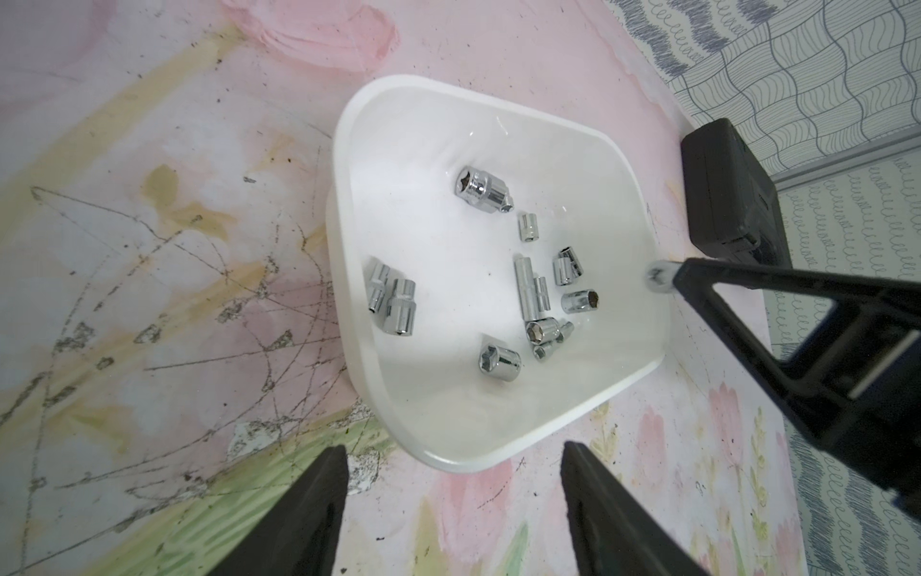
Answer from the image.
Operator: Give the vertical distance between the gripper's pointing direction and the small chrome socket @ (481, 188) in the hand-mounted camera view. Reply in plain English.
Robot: Move 4.1 centimeters up.
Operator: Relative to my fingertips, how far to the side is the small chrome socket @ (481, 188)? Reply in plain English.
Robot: About 1.8 centimeters right.
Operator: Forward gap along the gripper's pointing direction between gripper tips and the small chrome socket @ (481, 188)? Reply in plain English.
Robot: Around 16.7 centimeters to go.
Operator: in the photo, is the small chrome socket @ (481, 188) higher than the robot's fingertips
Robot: Yes.
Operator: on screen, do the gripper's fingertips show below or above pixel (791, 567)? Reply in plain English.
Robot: The gripper's fingertips appear above pixel (791, 567) in the photo.
